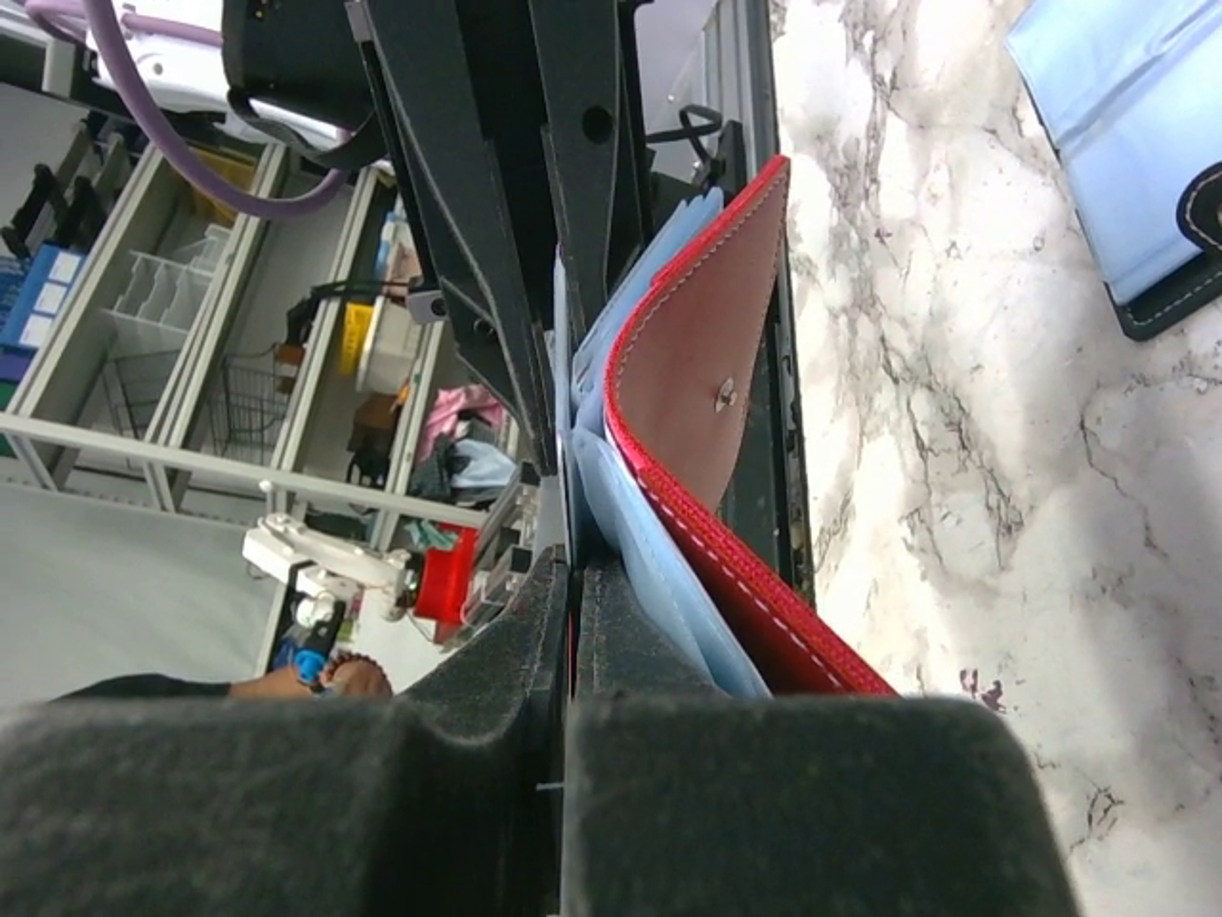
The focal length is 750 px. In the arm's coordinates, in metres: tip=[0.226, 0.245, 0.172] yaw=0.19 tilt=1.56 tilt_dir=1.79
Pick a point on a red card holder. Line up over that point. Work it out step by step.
Red card holder: at (680, 363)
Spot straight below the gripper: (1150, 678)
Gap right in the image ≈ 0.036 m (as if seen from straight overhead; perspective puts the point's pixel left of the landing spot)
Gap up in the image ≈ 0.024 m
Image right, in the arm's axes = (cos(yaw), sin(yaw)) = (cos(0.19), sin(0.19)) = (0.982, 0.189)
Image up, in the arm's axes = (-sin(yaw), cos(yaw)) = (-0.189, 0.982)
Move = gap right × image right + gap up × image up = 0.036 × (0.982, 0.189) + 0.024 × (-0.189, 0.982) = (0.031, 0.030) m
Target = tip + move = (0.226, 0.245) + (0.031, 0.030) = (0.257, 0.275) m
Length of the move = √(0.031² + 0.030²) = 0.043 m
Lined up already (within 0.02 m)? 0.043 ≥ 0.02, so no
